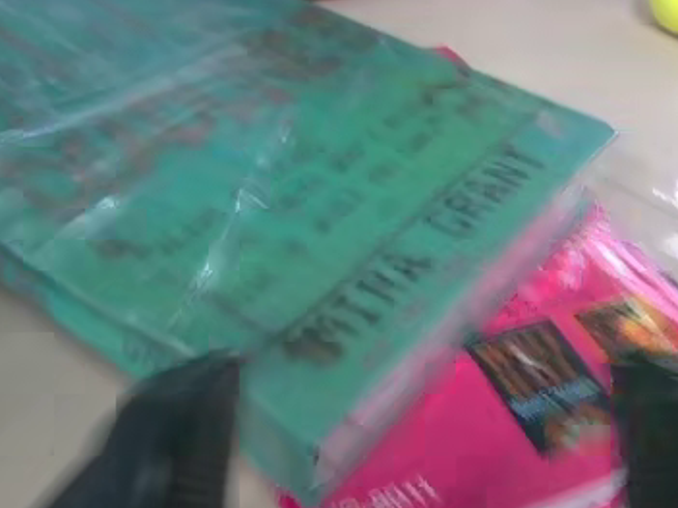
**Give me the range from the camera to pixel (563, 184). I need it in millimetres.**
Looks like 234 millimetres.

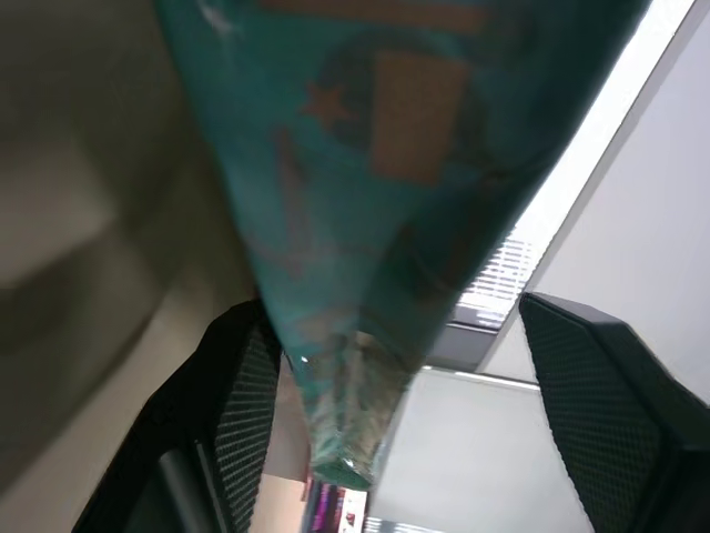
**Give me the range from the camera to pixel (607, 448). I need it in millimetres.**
Looks like 70 millimetres.

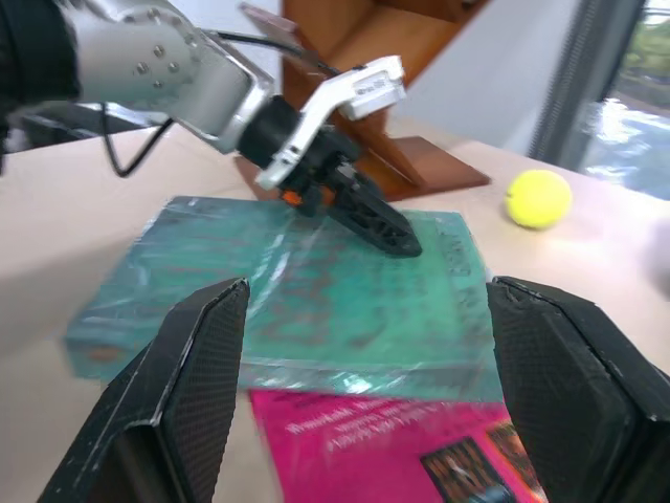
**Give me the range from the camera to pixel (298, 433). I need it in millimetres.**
Looks like 200 millimetres.

